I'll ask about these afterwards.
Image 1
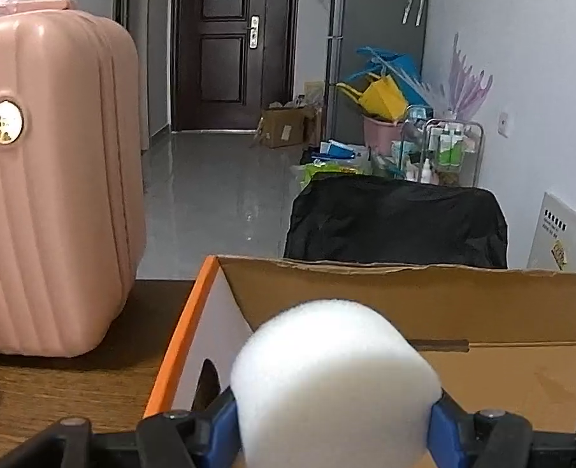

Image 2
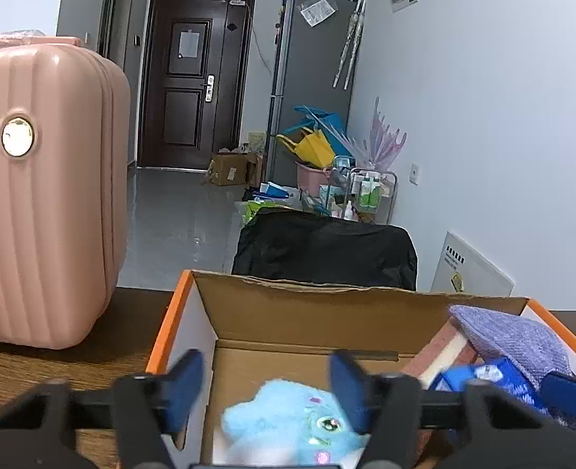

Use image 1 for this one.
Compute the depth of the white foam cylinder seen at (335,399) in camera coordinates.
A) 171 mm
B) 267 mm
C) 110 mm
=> C)
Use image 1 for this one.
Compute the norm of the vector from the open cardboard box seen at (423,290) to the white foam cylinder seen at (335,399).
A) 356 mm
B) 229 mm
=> B)
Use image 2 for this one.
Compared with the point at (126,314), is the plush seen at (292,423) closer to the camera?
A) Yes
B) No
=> A)
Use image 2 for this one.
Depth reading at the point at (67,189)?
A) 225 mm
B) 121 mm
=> A)
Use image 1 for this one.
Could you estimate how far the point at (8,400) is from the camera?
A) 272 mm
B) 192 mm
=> A)
